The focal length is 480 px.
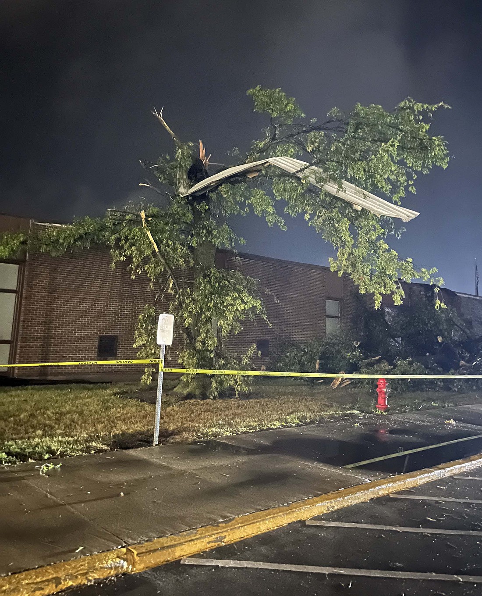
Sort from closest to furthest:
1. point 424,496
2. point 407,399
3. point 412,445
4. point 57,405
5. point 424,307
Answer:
1. point 424,496
2. point 412,445
3. point 57,405
4. point 407,399
5. point 424,307

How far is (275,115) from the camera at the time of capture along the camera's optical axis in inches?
446

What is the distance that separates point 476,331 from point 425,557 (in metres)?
26.7

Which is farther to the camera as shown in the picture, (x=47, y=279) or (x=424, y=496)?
(x=47, y=279)

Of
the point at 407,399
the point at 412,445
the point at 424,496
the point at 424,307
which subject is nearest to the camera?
the point at 424,496

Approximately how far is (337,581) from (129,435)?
4794mm

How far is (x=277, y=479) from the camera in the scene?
5.77m

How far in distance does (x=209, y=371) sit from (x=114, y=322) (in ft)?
27.5

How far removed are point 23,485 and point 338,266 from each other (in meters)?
9.31

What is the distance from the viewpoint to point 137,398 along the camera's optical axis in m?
11.4

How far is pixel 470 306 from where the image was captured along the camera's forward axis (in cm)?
2969

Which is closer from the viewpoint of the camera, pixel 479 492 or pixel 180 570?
pixel 180 570

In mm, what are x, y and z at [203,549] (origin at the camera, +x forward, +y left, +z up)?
(4062, 313, -2123)

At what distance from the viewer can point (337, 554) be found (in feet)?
13.2

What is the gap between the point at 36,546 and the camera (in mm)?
3752

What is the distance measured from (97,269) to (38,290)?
196cm

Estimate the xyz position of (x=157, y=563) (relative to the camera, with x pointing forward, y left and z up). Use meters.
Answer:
(3.78, 0.66, -2.09)

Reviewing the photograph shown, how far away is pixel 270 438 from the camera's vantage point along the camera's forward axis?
797 centimetres

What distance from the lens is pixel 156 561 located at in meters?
3.79

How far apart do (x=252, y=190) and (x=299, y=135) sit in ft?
5.98

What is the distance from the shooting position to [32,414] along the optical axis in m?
8.86

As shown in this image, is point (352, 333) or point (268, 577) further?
point (352, 333)

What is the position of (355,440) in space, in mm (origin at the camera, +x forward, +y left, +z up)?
(8172, -1942, -2422)
